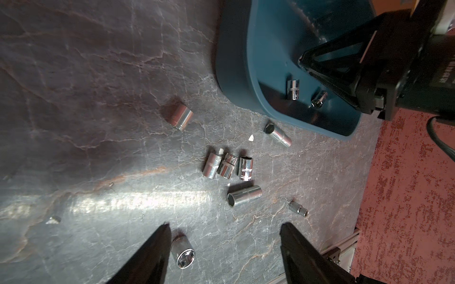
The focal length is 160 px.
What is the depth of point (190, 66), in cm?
15.0
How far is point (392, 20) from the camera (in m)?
0.132
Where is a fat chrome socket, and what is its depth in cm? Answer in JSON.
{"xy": [245, 162], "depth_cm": 19.3}
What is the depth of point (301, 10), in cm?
21.6
